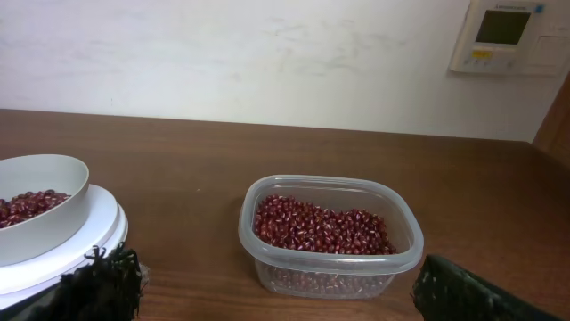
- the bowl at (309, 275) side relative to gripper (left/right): Right.
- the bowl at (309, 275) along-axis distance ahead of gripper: 11.0 centimetres.
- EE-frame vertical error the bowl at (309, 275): 11.8 centimetres down.
